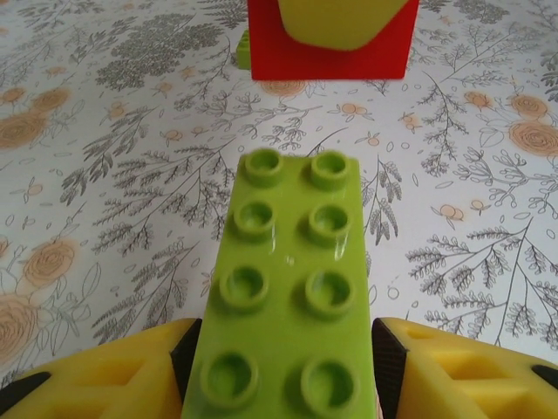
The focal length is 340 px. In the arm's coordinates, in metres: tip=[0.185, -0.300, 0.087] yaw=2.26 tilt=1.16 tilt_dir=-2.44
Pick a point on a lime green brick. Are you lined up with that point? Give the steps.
Lime green brick: at (282, 279)
Spot straight below the gripper: (288, 334)
Offset right in the image ≈ 0.000 m
Offset up in the image ≈ -0.001 m
Image right, in the arm's axes = (cos(yaw), sin(yaw)) = (cos(2.26), sin(2.26)) = (-0.636, 0.772)
Image up, in the arm's axes = (-sin(yaw), cos(yaw)) = (-0.772, -0.636)
Move = offset right · image right + offset up · image up = 0.000 · (-0.636, 0.772) + (-0.001) · (-0.772, -0.636) = (0.001, 0.001) m
Target = tip + move = (0.185, -0.300) + (0.001, 0.001) = (0.186, -0.299) m
Length of the move = √(0.001² + 0.001²) = 0.001 m
Lined up (within 0.02 m)? 0.001 < 0.02, so yes
